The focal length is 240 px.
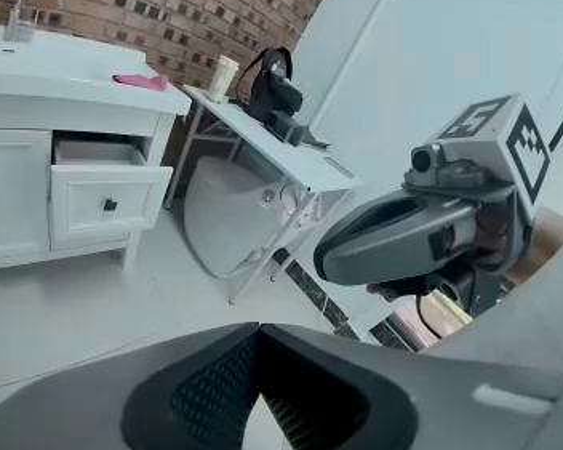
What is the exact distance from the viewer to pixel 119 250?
38.46 inches

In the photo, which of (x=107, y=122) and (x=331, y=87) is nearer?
(x=107, y=122)

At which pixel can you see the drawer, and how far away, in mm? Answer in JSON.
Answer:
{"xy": [107, 200], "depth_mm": 504}

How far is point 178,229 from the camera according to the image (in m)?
1.30

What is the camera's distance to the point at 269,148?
30.58 inches

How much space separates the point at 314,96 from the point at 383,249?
149.0 cm

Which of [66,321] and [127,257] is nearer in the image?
[66,321]

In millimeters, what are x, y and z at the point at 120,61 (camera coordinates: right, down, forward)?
(-643, -661, 724)

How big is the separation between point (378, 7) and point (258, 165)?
125.0 centimetres

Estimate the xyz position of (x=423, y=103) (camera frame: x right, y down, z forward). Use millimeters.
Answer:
(727, -595, 1055)

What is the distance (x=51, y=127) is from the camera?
417 millimetres

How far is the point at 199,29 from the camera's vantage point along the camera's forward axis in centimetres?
91.8

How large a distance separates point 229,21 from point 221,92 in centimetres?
47.8

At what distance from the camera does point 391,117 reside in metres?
1.15

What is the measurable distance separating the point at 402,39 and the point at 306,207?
1124mm

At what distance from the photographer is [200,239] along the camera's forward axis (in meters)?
1.18

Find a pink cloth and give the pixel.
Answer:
(141,82)

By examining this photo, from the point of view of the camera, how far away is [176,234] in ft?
4.16

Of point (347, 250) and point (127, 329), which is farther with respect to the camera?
point (127, 329)
